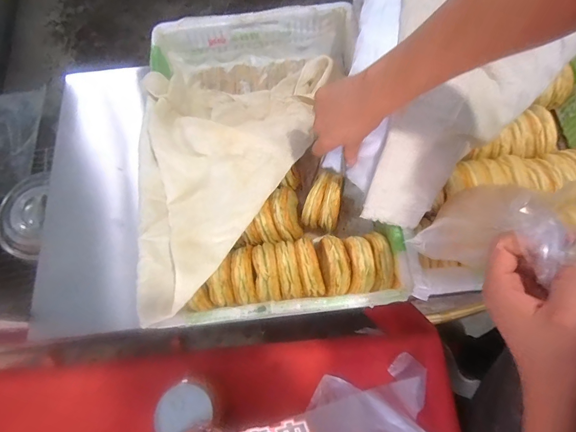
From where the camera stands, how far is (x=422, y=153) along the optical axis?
0.50 metres

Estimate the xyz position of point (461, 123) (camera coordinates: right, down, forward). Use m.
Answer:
(0.251, -0.134, 0.507)

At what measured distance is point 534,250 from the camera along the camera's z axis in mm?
286

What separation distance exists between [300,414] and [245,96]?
2.102 feet

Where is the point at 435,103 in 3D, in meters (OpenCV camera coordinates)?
(0.210, -0.161, 0.499)

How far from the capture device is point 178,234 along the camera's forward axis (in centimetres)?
56.4

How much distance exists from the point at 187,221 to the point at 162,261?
74mm

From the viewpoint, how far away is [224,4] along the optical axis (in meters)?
1.85

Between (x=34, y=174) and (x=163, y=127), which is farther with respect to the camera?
(x=34, y=174)

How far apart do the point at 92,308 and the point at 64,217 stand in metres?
0.21

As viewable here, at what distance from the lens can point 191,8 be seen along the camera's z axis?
5.993 feet

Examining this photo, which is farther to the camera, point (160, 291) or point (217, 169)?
point (217, 169)

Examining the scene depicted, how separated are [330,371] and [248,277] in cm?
27.5

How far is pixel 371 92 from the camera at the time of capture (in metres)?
0.41

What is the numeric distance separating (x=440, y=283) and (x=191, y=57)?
688 millimetres

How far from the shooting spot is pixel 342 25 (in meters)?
0.74

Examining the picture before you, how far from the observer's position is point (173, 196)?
59.6 centimetres

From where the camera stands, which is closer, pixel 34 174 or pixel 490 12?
pixel 490 12

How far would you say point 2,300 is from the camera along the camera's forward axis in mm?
1197

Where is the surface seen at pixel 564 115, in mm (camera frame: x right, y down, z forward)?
(564, -205, 706)

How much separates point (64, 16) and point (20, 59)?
1.133 ft

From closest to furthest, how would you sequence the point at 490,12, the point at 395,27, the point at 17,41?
the point at 490,12 → the point at 395,27 → the point at 17,41

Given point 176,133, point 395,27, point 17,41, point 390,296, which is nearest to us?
point 390,296
